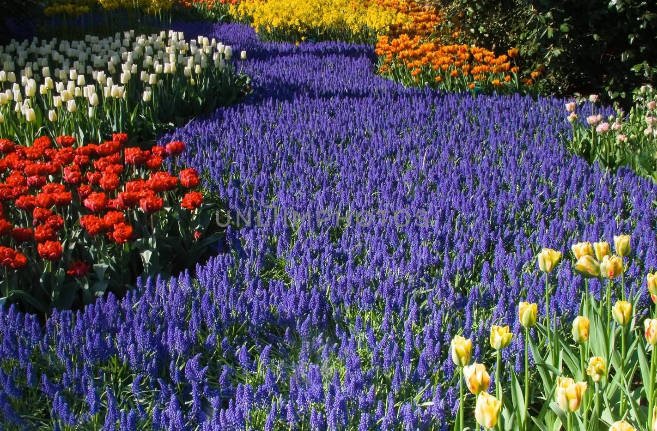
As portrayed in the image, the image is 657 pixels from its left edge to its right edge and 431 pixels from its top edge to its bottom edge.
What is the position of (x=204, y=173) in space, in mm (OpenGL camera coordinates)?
(-773, 262, -4242)

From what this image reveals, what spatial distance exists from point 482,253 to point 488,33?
17.9 ft

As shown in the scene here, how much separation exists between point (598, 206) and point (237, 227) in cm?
186

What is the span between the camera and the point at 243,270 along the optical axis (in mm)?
2994

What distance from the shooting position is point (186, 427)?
2.03 meters

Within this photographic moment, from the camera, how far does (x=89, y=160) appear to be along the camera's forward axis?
13.2 ft

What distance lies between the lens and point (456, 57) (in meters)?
7.12

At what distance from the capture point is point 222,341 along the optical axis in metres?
2.38

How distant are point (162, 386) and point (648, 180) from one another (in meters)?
3.01

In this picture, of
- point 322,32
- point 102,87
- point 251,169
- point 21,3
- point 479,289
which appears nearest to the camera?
point 479,289

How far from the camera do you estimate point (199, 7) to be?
1327 cm

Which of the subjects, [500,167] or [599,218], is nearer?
[599,218]

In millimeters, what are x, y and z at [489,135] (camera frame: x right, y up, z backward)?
(1170, 586, -4987)

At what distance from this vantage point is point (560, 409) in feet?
5.44

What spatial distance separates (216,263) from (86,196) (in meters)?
0.98

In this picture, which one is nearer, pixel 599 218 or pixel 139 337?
pixel 139 337

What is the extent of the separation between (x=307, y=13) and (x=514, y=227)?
25.9 feet

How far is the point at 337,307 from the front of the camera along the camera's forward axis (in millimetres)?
2651

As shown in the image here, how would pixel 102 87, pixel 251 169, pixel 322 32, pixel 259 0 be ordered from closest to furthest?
pixel 251 169 < pixel 102 87 < pixel 322 32 < pixel 259 0

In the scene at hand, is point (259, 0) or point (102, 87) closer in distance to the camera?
point (102, 87)

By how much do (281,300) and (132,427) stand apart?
0.90 m

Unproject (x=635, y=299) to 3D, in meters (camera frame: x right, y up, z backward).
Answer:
(0.96, -0.26, -2.15)

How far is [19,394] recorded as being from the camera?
214 centimetres
